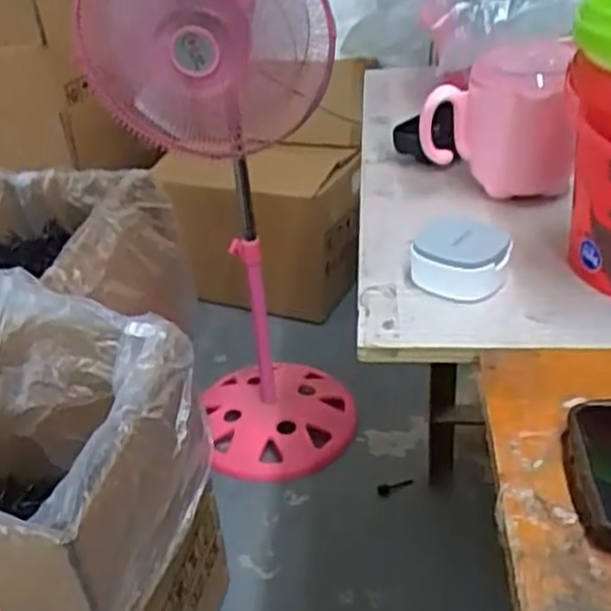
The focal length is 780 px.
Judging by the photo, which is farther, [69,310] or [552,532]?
[69,310]

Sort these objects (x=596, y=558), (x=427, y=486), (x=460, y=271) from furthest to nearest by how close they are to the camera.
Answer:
(x=427, y=486) → (x=460, y=271) → (x=596, y=558)

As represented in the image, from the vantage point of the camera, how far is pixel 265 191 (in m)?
1.685

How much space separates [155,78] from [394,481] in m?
0.737

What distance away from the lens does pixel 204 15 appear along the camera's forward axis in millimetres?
991

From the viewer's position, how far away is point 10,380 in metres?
0.932

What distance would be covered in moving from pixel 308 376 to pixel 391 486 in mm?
297

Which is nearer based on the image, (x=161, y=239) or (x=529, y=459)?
(x=529, y=459)

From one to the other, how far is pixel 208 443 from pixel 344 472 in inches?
16.77

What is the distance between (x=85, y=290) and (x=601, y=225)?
0.792m

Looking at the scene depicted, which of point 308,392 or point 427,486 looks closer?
point 427,486

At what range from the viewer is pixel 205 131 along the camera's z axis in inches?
44.25

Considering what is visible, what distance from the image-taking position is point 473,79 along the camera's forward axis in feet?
1.771

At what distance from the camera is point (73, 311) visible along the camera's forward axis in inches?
35.51

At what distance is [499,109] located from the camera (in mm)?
541

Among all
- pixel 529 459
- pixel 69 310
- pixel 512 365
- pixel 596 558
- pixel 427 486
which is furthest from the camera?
pixel 427 486

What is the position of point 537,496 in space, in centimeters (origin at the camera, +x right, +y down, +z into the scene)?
(9.8, 8.1, 34.0)

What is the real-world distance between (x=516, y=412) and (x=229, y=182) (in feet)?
3.886

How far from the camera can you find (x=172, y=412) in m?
0.836

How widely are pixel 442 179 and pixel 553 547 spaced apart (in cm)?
33.9

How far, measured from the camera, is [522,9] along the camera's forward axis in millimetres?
554

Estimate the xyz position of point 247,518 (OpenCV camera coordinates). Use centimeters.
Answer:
(-9.8, 35.8, 130.7)

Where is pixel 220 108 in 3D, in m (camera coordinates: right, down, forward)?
(-0.119, -0.274, 1.084)
